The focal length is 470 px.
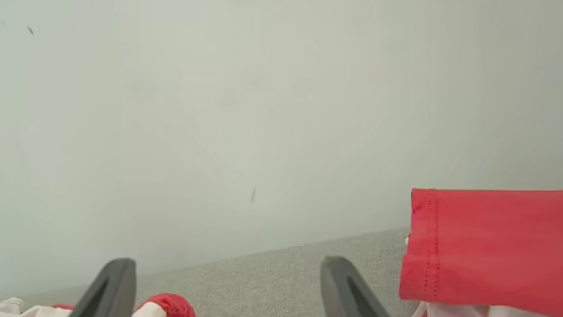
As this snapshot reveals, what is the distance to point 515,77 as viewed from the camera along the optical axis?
480 mm

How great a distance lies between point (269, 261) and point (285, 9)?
0.24 meters

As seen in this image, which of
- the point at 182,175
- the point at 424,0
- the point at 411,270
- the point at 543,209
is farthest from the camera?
the point at 182,175

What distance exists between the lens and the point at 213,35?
48.3 cm

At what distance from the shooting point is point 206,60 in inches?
19.31

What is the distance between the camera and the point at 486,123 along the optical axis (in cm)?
49.6

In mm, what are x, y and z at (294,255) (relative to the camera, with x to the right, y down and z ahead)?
(11, 83, 390)

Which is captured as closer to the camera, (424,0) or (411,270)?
(411,270)

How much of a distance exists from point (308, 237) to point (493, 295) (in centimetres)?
34.7

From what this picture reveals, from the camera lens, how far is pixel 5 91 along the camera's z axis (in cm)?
51.4

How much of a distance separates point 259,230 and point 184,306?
13.05 inches

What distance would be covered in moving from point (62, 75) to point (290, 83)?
25.0 cm

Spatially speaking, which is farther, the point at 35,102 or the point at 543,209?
the point at 35,102

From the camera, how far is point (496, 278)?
22.3 centimetres

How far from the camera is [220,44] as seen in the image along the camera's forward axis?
0.48m

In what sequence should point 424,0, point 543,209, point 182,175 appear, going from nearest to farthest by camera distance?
point 543,209 < point 424,0 < point 182,175

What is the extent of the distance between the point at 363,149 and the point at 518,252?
0.27 m

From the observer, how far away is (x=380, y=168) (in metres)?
0.52

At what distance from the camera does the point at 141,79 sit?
0.50m

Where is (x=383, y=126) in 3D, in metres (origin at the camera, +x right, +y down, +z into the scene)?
(0.105, -0.031, 0.504)

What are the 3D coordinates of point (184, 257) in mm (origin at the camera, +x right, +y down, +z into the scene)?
(-124, 127, 576)

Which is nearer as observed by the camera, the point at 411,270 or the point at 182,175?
the point at 411,270

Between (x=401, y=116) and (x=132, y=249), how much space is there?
360 mm
